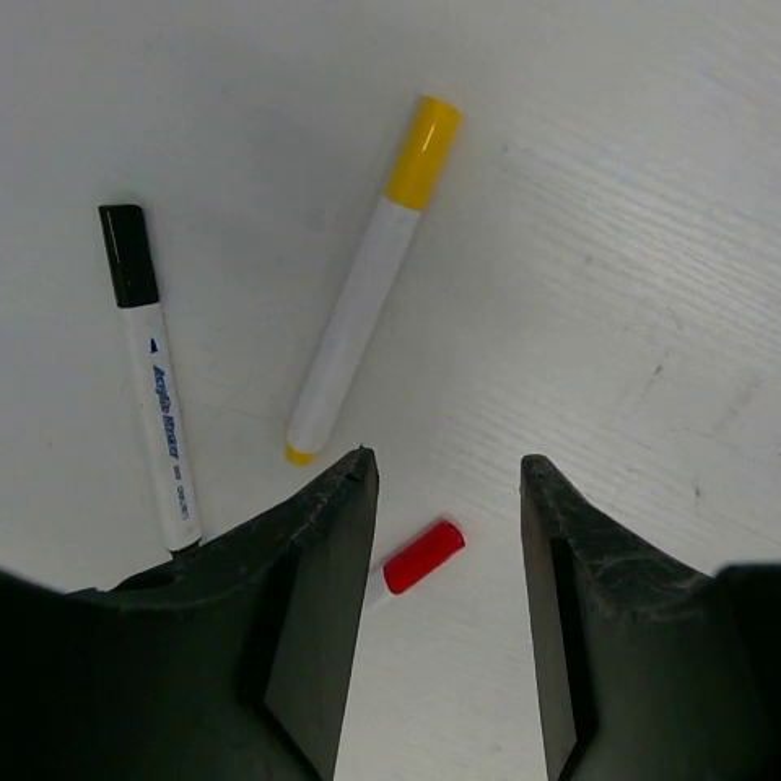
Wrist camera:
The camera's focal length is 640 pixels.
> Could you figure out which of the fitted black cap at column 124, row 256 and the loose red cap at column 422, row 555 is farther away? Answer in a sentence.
I'd go with the loose red cap.
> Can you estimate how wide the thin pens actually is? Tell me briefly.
About 1.4 centimetres.
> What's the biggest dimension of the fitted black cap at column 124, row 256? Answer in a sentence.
I'd say 3.0 centimetres.
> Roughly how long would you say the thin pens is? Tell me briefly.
Estimated 12.7 centimetres.
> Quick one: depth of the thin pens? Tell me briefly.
About 20.6 centimetres.
